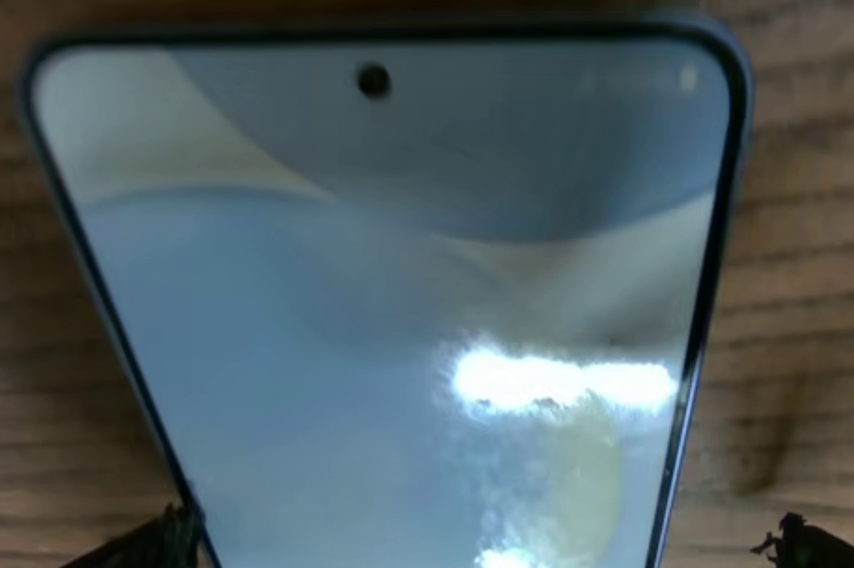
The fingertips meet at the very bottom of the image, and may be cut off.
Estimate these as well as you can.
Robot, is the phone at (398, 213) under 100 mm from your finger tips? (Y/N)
Y
